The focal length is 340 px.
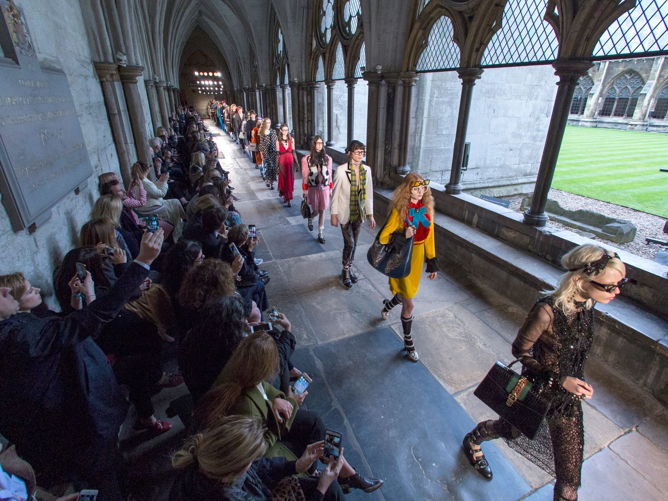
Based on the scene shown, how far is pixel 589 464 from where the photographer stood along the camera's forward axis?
8.05 ft

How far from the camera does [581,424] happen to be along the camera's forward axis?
1906mm

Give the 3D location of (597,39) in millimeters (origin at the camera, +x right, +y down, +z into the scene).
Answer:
(2769, -2221, 3579)

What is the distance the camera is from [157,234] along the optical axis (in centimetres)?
198

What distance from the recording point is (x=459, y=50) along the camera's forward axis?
549cm

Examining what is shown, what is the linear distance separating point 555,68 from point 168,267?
4649 millimetres

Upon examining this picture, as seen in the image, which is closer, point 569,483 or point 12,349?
point 12,349

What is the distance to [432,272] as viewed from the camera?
3341mm

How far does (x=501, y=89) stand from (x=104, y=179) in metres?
7.75

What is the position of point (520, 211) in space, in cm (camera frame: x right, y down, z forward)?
(509, -108, 937)

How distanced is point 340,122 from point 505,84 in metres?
5.50

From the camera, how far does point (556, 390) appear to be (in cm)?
191

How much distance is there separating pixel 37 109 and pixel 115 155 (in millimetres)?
3056

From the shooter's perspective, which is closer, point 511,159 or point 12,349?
point 12,349

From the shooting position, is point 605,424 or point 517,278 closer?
point 605,424

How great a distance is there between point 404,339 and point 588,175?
14838 mm

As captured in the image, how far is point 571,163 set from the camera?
52.3 ft

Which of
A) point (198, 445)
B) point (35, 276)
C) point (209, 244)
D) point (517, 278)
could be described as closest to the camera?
point (198, 445)

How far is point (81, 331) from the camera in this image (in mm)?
1566

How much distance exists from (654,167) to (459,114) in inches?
577

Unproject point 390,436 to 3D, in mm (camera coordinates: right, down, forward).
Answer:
(429, 1418, 2622)

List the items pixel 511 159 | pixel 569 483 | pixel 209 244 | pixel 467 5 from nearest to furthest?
pixel 569 483 < pixel 209 244 < pixel 467 5 < pixel 511 159

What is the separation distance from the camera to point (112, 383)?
6.11ft
